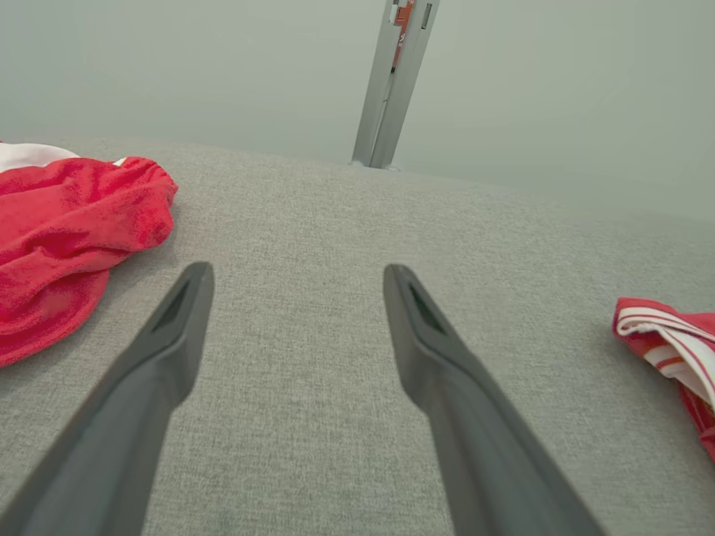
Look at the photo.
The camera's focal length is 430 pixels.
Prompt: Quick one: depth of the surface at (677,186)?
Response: about 88.2 centimeters

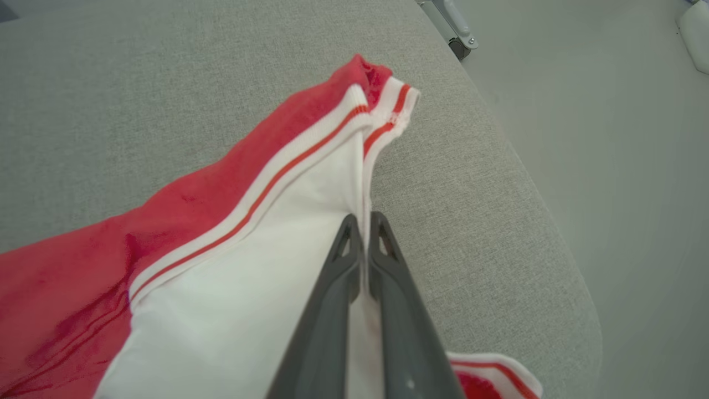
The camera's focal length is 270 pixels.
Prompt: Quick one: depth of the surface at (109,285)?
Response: about 14.6 centimeters

